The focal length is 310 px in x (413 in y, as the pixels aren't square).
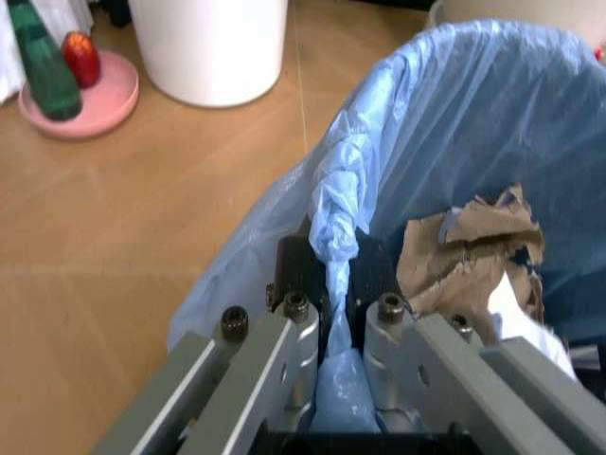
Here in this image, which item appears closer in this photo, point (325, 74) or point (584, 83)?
point (584, 83)

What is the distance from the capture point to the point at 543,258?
21.2 cm

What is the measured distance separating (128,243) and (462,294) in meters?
0.507

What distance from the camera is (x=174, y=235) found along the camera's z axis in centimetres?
53.2

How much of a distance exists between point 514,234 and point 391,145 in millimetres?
104

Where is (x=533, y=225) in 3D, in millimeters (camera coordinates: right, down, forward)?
(147, -2, 193)

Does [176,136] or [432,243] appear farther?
[176,136]

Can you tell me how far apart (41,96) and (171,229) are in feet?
0.998

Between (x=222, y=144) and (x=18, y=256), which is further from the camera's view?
(x=222, y=144)

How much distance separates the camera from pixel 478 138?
7.10 inches

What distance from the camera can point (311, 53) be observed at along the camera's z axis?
862 millimetres

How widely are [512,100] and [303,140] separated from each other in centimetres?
54.3

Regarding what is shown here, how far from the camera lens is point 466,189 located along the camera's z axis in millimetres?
200

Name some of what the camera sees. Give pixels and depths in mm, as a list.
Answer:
- grey-brown wrapper (471, 248): 205 mm

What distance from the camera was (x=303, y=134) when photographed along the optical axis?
70.0cm

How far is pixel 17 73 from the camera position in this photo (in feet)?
1.740

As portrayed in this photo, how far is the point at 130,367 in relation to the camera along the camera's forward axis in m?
0.424

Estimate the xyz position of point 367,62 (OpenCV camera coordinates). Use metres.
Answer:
(0.190, -0.361, 0.879)
